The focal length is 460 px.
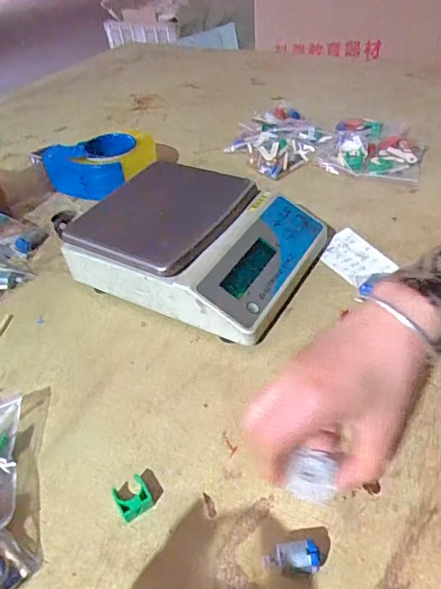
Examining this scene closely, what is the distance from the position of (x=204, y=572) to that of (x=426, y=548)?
0.15m

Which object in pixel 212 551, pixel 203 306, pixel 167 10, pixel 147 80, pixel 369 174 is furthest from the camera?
pixel 167 10

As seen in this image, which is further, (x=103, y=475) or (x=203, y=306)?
(x=203, y=306)

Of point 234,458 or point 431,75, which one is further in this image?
point 431,75

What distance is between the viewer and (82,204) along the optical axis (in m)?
0.67

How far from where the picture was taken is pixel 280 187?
0.65 metres

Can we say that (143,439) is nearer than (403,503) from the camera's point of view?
No

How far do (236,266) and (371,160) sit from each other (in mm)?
333

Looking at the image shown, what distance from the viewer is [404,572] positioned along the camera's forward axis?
11.37 inches

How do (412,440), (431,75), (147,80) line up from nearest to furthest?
(412,440) < (431,75) < (147,80)

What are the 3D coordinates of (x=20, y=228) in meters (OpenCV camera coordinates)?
(-0.267, -0.088, 0.609)

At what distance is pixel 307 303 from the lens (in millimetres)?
478

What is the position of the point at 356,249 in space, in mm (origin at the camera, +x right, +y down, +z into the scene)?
(158, -52, 529)

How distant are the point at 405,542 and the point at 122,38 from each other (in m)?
2.65

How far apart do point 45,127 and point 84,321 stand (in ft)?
1.90

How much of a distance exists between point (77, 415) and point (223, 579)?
0.608ft

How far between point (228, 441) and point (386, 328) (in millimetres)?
158

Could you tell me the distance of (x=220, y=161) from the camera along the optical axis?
0.76m

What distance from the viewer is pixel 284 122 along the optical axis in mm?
766

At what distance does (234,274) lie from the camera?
0.45 m

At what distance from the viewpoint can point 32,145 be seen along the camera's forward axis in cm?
84.5

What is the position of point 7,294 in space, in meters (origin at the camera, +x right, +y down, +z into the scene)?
(-0.249, 0.000, 0.535)

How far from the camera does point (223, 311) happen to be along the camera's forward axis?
0.42 metres
